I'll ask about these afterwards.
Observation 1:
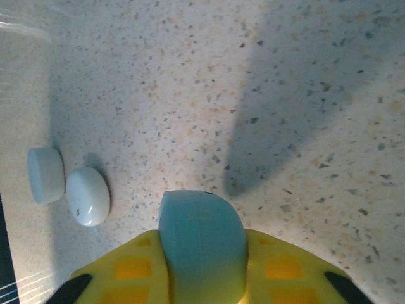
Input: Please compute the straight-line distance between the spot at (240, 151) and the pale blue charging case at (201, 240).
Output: 0.053 m
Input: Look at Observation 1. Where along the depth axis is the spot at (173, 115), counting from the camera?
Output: 0.140 m
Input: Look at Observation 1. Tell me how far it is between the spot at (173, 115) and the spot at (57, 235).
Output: 0.269 m
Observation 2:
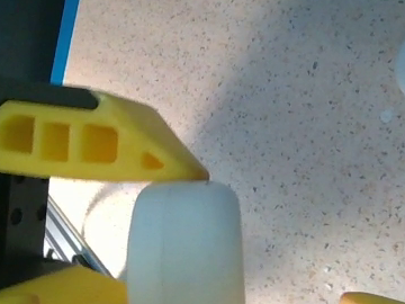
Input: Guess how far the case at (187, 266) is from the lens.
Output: 0.106 m
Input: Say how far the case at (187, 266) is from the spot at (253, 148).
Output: 0.253 m
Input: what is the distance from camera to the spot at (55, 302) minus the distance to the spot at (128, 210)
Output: -0.359 m
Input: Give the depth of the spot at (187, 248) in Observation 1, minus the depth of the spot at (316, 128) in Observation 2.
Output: -0.243 m
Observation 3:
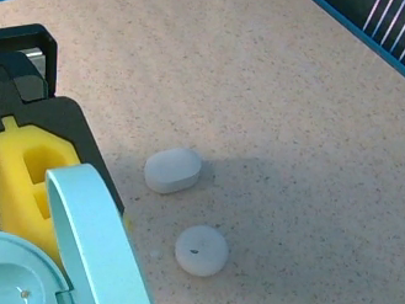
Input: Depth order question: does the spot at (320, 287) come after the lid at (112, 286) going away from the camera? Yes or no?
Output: yes
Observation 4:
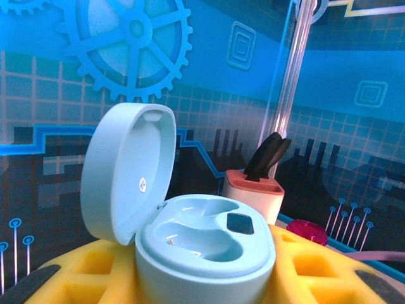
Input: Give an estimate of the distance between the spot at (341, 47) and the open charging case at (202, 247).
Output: 0.912 m
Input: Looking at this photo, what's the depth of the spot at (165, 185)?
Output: 0.097 m
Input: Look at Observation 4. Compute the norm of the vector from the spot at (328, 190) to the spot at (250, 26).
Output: 0.583 m
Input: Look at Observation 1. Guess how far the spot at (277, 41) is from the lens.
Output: 0.096 m
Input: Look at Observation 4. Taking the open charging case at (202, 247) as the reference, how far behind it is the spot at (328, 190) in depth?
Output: 0.760 m
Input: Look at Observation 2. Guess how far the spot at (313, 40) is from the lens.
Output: 0.314 m
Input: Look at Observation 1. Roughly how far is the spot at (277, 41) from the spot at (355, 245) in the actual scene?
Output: 0.081 m
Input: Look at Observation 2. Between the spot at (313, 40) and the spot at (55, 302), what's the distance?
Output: 0.255 m
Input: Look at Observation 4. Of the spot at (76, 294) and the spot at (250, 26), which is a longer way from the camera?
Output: the spot at (250, 26)
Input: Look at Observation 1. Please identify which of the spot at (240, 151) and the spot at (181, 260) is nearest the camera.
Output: the spot at (181, 260)
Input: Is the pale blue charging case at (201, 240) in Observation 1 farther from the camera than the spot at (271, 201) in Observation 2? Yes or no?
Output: no
